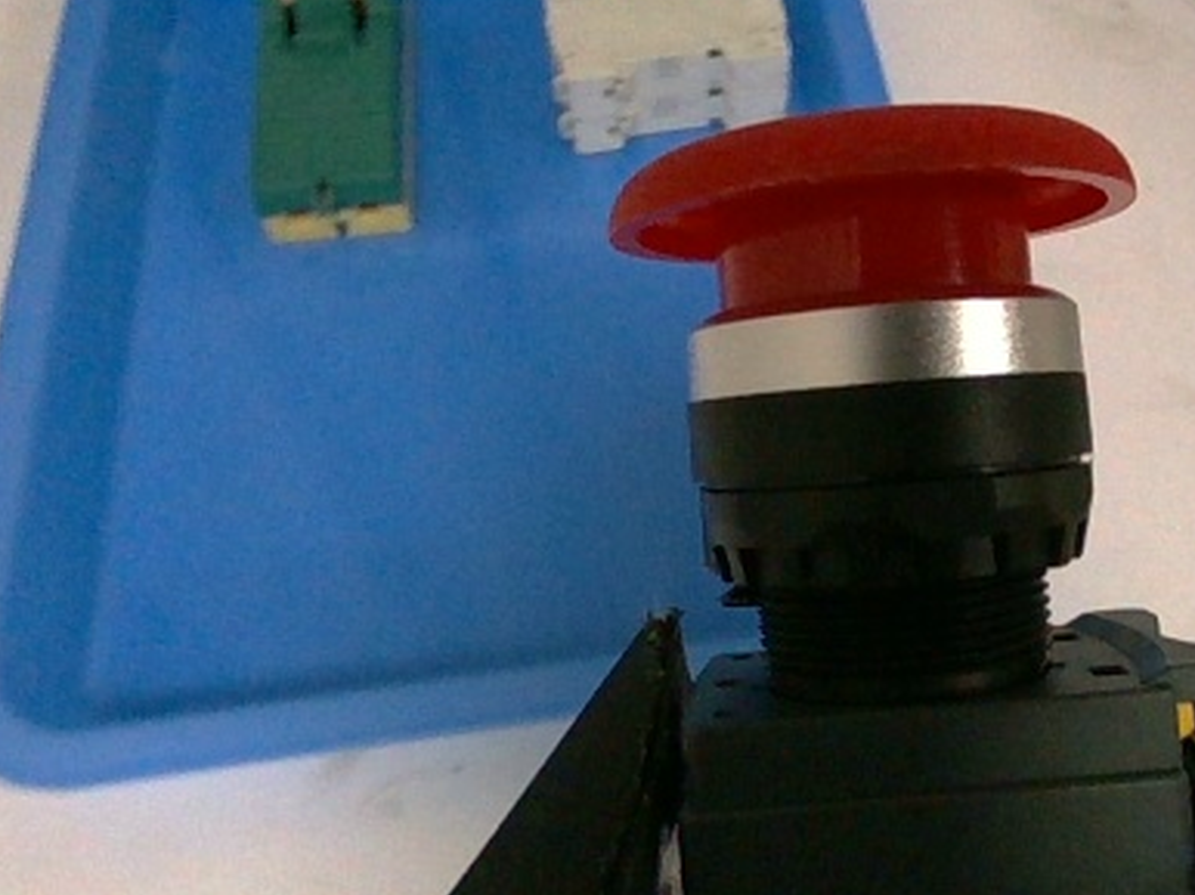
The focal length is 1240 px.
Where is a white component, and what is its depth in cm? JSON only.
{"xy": [676, 41], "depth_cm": 40.2}
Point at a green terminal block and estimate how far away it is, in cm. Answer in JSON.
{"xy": [332, 134], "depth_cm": 38.4}
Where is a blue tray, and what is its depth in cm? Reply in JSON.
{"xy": [360, 490], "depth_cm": 35.4}
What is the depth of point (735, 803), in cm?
7.7
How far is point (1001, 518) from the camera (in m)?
0.080
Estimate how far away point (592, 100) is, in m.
0.401
